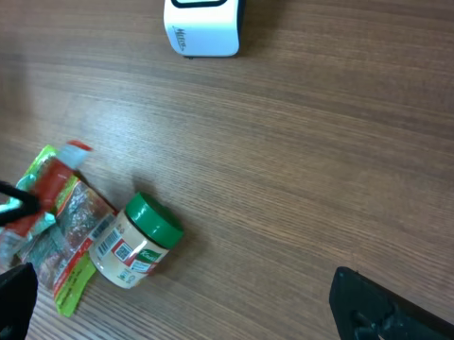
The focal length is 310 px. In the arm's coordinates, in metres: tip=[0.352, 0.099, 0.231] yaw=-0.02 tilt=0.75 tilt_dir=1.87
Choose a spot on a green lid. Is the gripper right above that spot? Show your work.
Green lid: pixel (155, 221)
Going straight down, the gripper lands at: (249, 264)
Gap right in the picture ≈ -0.082 m
Gap up in the picture ≈ 0.039 m
Picture right, in the arm's axes = (cos(yaw), sin(yaw)) = (cos(-0.02), sin(-0.02)) = (1.000, -0.020)
Picture up, in the arm's axes = (-sin(yaw), cos(yaw)) = (0.020, 1.000)
Move = gap right × picture right + gap up × picture up = -0.082 × (1.000, -0.020) + 0.039 × (0.020, 1.000) = (-0.081, 0.041) m
New position = tip + move = (0.352, 0.099) + (-0.081, 0.041) = (0.271, 0.140) m
Length of the move = √((-0.081)² + 0.041²) = 0.091 m
Lined up (within 0.02 m)? 0.091 ≥ 0.02, so no
